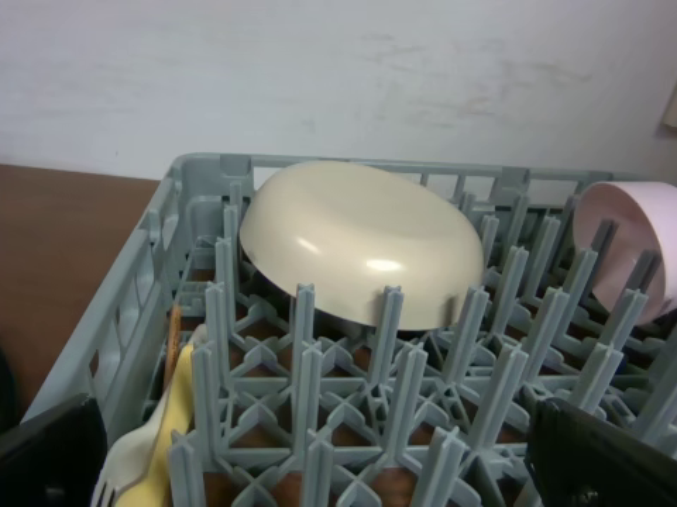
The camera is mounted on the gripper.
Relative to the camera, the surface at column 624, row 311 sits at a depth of 12in.
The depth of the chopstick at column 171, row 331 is 13in.
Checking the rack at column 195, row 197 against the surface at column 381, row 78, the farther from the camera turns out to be the surface at column 381, row 78.
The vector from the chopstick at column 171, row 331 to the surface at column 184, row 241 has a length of 4in.
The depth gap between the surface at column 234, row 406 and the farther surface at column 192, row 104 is 11in.
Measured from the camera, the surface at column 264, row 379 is 12in away.
